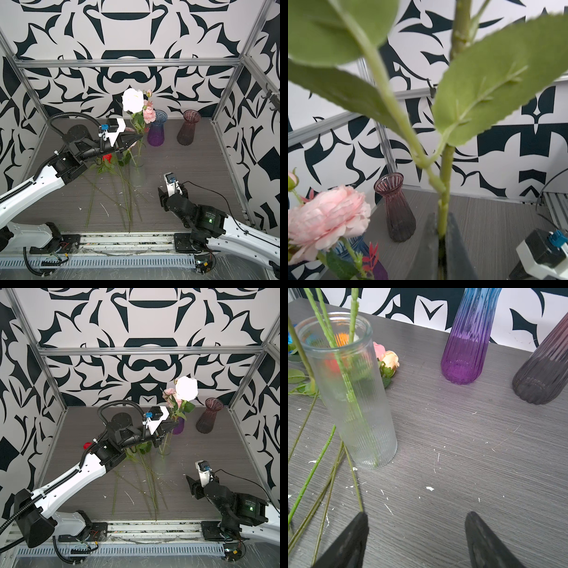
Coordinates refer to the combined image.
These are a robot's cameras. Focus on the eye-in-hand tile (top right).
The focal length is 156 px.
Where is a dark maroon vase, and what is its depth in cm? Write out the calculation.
Position in the image: (397, 208)
Opposite edges: (386, 174), (405, 240)
Size in pixels = √((405 − 386)² + (240 − 174)²) = 69 px
True size ≈ 22.8 cm
Depth = focal length × true size ÷ size in pixels = 156 × 22.8 ÷ 69 = 51.5 cm
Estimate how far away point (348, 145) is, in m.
0.647
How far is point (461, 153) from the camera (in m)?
0.711
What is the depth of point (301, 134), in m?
0.467
